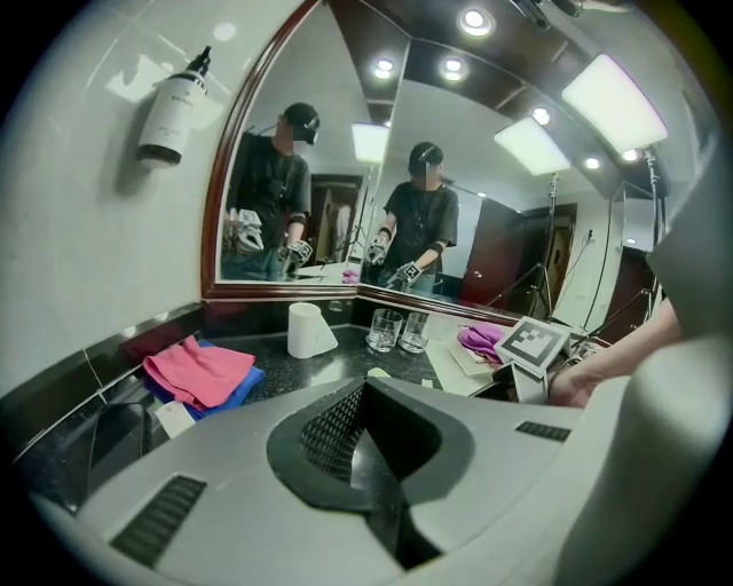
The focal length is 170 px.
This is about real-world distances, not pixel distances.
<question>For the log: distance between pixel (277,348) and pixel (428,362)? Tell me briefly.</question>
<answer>Straight line: 37.4 centimetres.</answer>
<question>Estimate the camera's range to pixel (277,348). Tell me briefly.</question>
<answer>34.7 centimetres.</answer>
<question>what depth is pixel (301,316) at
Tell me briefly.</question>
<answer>Close to 31.6 centimetres.</answer>
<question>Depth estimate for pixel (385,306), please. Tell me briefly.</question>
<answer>About 51.3 centimetres.</answer>
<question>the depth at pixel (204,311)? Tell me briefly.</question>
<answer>About 27.5 centimetres from the camera.</answer>
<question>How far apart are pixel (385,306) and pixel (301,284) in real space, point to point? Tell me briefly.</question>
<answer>Around 25.0 centimetres, point to point.</answer>
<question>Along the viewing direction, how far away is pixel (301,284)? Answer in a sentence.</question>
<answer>The depth is 40.2 centimetres.</answer>
